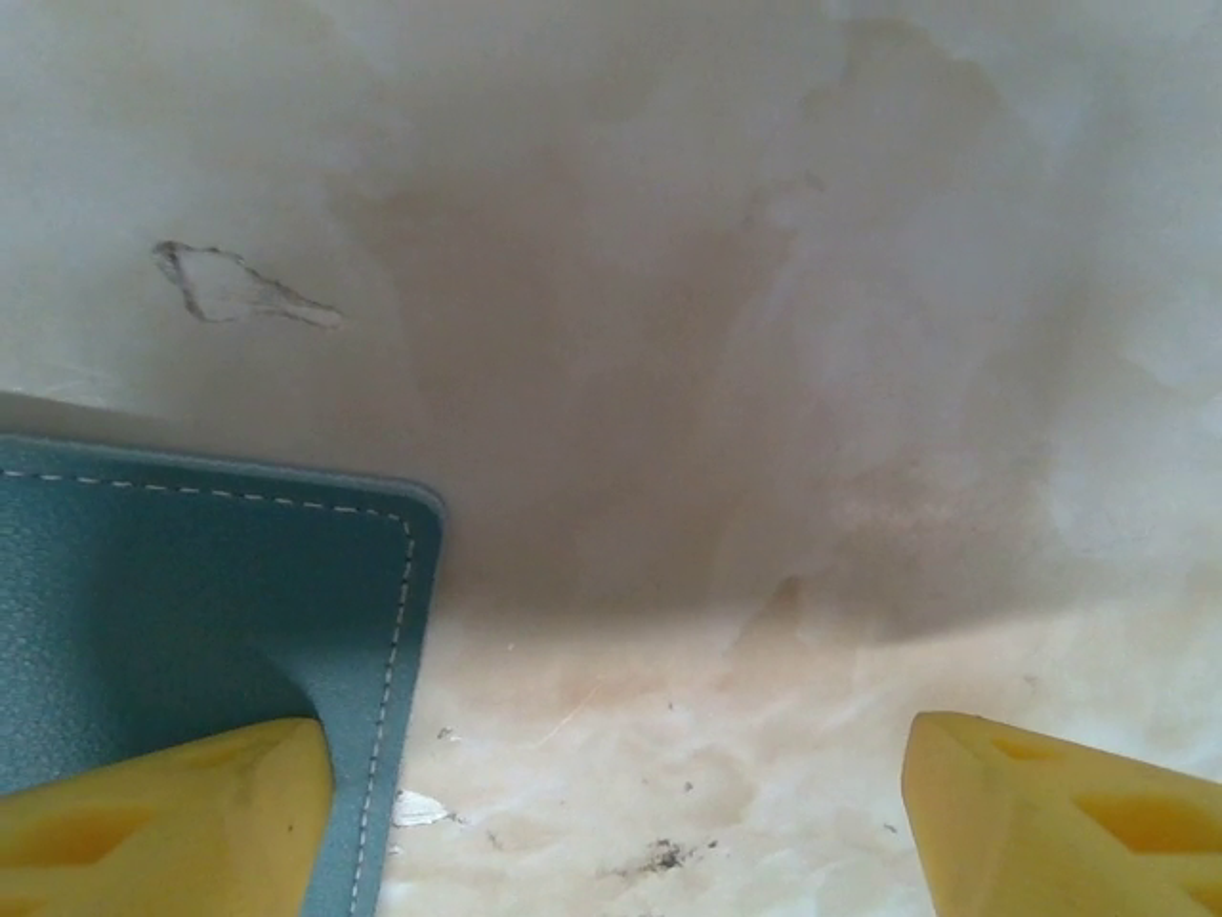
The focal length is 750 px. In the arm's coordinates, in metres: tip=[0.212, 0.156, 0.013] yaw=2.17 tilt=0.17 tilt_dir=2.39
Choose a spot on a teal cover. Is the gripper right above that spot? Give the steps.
Teal cover: at (188, 600)
Going straight down, the gripper lands at: (604, 701)
Gap right in the image ≈ -0.047 m
Gap up in the image ≈ 0.023 m
Image right, in the arm's axes = (cos(yaw), sin(yaw)) = (cos(2.17), sin(2.17)) = (-0.564, 0.826)
Image up, in the arm's axes = (-sin(yaw), cos(yaw)) = (-0.826, -0.564)
Move = gap right * image right + gap up * image up = -0.047 * (-0.564, 0.826) + 0.023 * (-0.826, -0.564) = (0.008, -0.052) m
Target = tip + move = (0.212, 0.156) + (0.008, -0.052) = (0.220, 0.104) m
Distance to move = sqrt(0.008^2 + (-0.052)^2) = 0.053 m
Lined up (within 0.02 m)? 0.053 >= 0.02, so no
